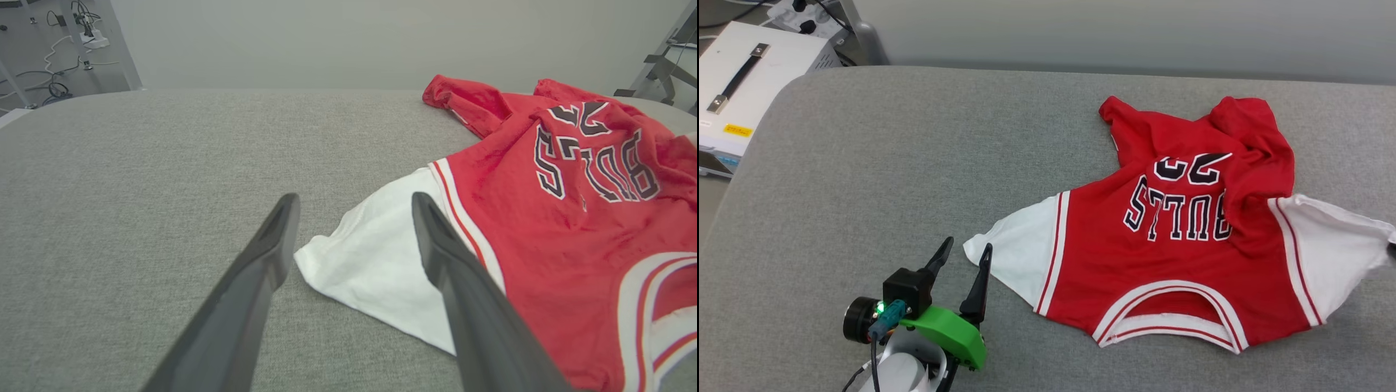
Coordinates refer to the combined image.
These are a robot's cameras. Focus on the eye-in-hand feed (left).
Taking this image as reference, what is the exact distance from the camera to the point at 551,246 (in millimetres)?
191

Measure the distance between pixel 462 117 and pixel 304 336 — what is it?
276mm

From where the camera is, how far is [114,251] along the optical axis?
7.01 inches

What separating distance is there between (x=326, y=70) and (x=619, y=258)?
0.549 meters

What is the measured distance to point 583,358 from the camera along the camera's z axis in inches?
6.04

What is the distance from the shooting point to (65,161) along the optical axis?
0.235 m

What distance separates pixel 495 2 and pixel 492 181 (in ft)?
1.628

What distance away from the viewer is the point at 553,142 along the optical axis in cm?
24.5

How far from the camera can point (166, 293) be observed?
16.4cm

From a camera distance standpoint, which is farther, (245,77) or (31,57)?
(31,57)

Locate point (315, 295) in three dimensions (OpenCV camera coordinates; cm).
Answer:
(-2.0, 5.9, 17.1)

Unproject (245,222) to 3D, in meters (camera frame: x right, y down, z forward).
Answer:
(-0.073, 0.019, 0.201)

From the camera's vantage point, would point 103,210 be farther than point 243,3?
No

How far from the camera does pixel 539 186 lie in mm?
228

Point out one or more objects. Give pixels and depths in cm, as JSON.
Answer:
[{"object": "sleeve", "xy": [379, 262], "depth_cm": 17.6}]

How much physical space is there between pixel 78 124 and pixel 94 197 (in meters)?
0.139

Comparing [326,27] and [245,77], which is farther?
[245,77]

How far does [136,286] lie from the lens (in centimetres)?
16.4
